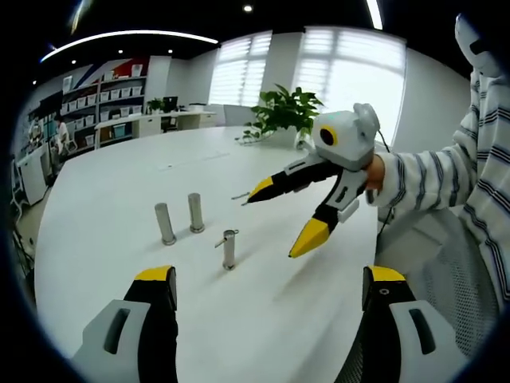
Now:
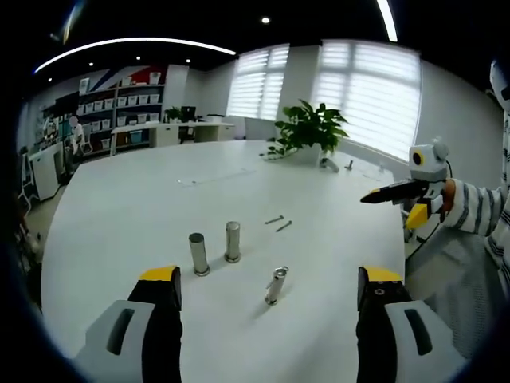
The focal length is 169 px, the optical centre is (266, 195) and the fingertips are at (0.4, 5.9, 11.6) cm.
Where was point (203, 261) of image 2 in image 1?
[169, 230]
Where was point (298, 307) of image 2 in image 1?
[255, 272]
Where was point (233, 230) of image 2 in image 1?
[193, 200]
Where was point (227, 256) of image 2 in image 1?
[192, 227]
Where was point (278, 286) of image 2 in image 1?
[230, 249]
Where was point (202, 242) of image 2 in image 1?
[165, 210]
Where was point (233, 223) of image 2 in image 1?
[194, 194]
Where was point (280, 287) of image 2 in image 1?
[232, 250]
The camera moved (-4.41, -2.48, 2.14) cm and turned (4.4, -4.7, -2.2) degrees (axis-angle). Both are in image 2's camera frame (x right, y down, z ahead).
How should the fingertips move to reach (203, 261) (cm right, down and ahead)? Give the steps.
In image 1: (169, 230)
Lens distortion: too large to triangulate
Depth by eye ≈ 20.2 cm
Right of the camera ≈ -8.4 cm
Down from the camera ≈ 8.8 cm
From the fingertips = (right, down, depth) − fingertips = (-8.4, 8.8, 20.2) − (0.4, 5.9, 11.6) = (-8.8, 2.9, 8.6) cm
Between the fingers? no
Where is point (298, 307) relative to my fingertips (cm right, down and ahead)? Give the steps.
In image 1: (255, 272)
Lens distortion: too large to triangulate
Depth by eye ≈ 18.5 cm
Right of the camera ≈ 4.2 cm
Down from the camera ≈ 14.8 cm
From the fingertips = (right, down, depth) − fingertips = (4.2, 14.8, 18.5) − (0.4, 5.9, 11.6) = (3.8, 8.9, 6.9) cm
Between the fingers? no
